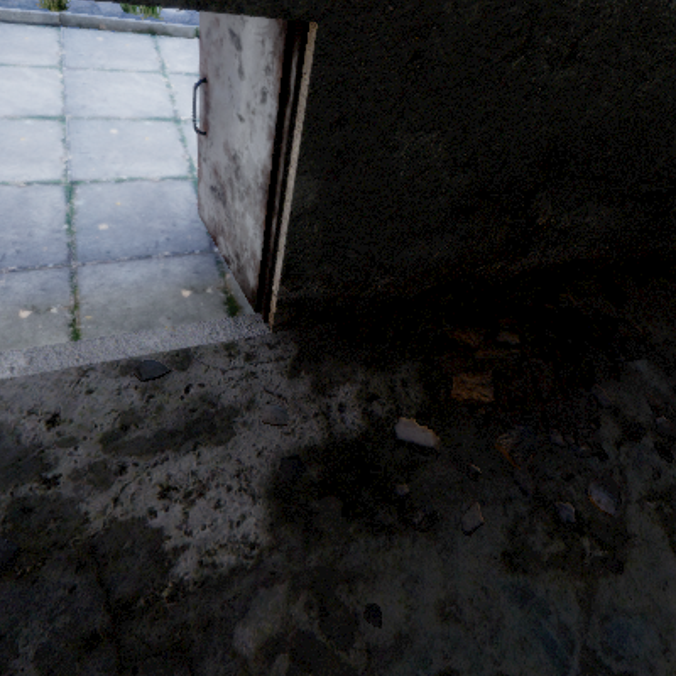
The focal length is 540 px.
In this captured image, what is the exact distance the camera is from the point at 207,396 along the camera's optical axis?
359 cm

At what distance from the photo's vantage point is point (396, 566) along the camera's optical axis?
3.13 metres

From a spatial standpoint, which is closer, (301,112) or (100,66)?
(301,112)

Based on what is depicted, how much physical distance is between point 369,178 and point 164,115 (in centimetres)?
348

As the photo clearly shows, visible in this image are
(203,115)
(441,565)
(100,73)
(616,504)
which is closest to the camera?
(441,565)

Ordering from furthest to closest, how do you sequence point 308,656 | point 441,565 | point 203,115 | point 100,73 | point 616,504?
1. point 100,73
2. point 203,115
3. point 616,504
4. point 441,565
5. point 308,656

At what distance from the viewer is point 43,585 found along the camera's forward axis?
2.88 metres

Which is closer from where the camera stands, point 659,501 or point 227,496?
point 227,496

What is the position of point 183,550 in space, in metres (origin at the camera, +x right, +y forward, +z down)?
(-0.75, 3.04, 1.04)

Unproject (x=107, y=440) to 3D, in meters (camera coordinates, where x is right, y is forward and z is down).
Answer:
(-1.26, 3.33, 0.54)

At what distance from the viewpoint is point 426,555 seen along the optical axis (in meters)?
3.19

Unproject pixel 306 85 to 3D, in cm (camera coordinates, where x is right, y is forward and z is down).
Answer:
(-15, 252, -123)

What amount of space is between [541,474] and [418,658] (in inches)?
53.8

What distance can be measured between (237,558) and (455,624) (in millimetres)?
1182

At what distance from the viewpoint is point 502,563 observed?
3.22 m

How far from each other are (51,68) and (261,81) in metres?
4.17

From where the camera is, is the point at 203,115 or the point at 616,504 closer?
the point at 616,504

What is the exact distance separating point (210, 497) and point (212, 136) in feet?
7.71

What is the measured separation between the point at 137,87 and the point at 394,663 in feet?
19.0

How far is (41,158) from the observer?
4.87 meters

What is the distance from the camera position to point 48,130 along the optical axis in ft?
16.8

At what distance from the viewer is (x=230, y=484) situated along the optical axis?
3.28m

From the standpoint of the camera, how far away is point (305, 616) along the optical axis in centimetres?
293
